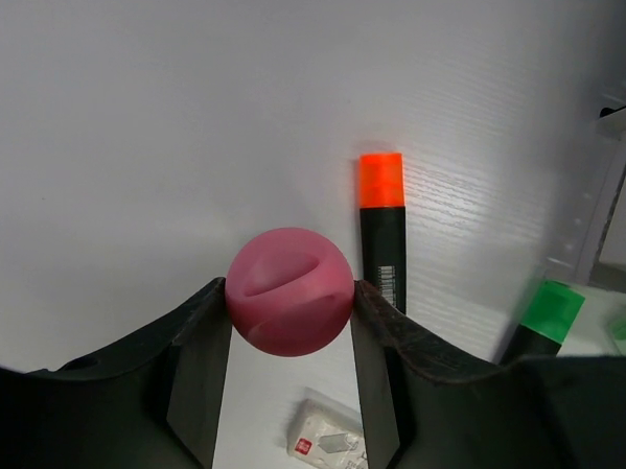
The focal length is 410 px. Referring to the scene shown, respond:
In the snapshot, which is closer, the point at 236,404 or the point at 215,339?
the point at 215,339

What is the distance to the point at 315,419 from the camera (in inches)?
9.47

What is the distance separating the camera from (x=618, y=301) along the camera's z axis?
25.1 centimetres

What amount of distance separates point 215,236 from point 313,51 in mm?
131

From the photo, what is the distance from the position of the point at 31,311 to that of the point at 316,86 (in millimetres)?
227

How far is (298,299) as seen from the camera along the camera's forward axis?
124mm

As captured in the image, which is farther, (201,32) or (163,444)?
(201,32)

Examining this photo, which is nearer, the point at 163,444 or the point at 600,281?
the point at 163,444

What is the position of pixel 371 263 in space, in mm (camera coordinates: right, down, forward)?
(35, 18, 244)

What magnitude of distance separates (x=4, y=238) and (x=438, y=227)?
0.890 ft

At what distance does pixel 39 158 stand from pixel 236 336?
0.166m

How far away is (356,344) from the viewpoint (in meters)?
0.128

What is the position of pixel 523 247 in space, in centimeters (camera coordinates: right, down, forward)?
(13.3, 0.8, 25.9)

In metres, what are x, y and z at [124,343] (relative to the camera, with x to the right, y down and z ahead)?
(-0.041, 0.024, 0.088)

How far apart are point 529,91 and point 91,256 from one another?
0.966ft

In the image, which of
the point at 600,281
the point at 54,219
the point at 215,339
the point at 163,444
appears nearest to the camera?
the point at 163,444

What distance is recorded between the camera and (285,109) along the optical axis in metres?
0.256

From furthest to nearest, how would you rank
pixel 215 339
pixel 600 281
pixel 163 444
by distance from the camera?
1. pixel 600 281
2. pixel 215 339
3. pixel 163 444

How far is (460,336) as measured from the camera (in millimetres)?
257

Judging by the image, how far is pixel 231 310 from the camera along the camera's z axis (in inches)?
5.16

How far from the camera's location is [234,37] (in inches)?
10.08

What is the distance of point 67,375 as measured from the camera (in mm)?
62

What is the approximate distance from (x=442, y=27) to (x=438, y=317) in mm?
182
